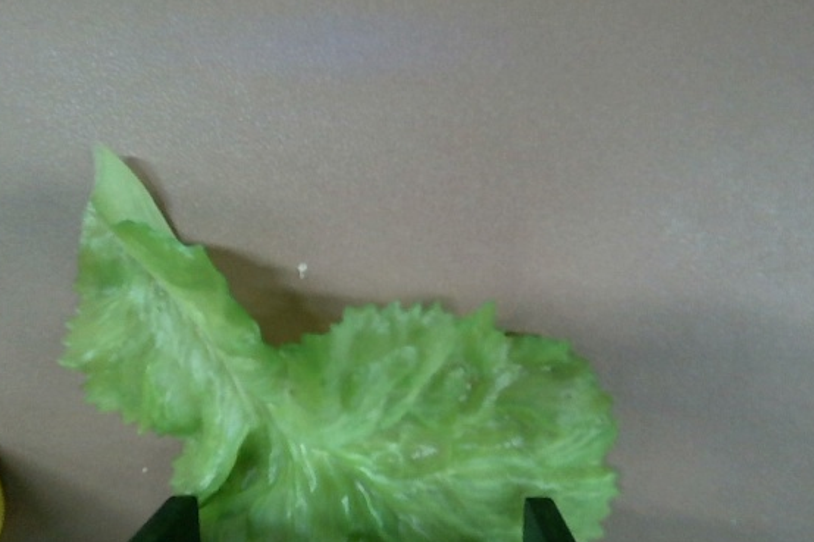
In the wrist image, what vertical offset does the lettuce have from the end effector's pointing axis? (in centimetres) Positive means up.
Answer: 2.1
Estimate depth: the lettuce. (in centimetres)
Answer: 14.7
